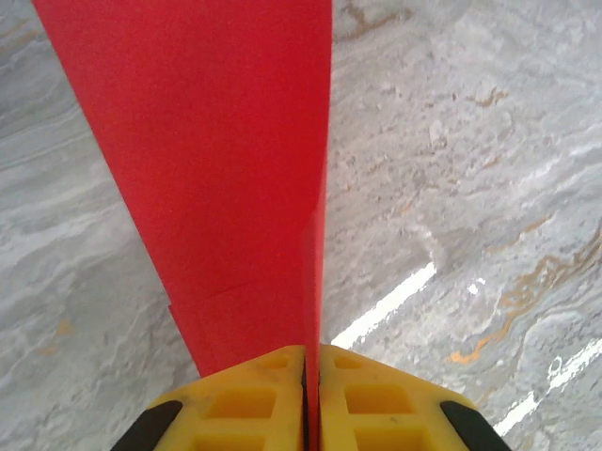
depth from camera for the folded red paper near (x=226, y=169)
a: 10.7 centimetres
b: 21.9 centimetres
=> a: 10.7 centimetres
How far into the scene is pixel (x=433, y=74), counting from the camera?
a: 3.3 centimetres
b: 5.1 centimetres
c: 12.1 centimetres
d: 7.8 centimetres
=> c: 12.1 centimetres
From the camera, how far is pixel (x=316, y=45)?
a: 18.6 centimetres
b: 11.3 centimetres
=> b: 11.3 centimetres
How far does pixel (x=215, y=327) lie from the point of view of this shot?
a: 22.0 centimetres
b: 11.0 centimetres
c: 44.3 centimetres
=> b: 11.0 centimetres
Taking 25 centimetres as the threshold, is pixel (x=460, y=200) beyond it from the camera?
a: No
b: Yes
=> a: No
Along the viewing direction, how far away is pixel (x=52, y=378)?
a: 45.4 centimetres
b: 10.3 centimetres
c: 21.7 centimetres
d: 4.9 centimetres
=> b: 10.3 centimetres
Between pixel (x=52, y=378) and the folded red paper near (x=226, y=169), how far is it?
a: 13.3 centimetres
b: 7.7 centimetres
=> b: 7.7 centimetres
